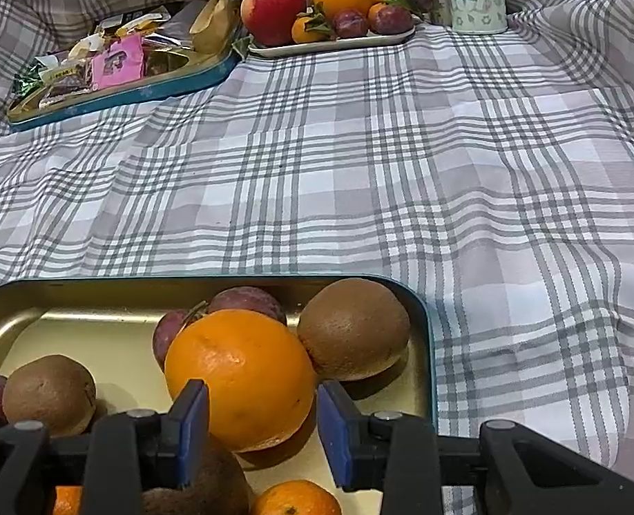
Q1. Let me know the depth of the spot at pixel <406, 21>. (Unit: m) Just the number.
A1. 0.503

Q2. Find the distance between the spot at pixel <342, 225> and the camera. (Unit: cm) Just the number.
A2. 33.5

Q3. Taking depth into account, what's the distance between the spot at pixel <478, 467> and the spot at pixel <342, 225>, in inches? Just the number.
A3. 10.1

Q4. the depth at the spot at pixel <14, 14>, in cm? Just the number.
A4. 60.4

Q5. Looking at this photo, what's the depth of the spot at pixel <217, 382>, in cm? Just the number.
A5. 22.1

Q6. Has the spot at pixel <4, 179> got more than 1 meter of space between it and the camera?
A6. no

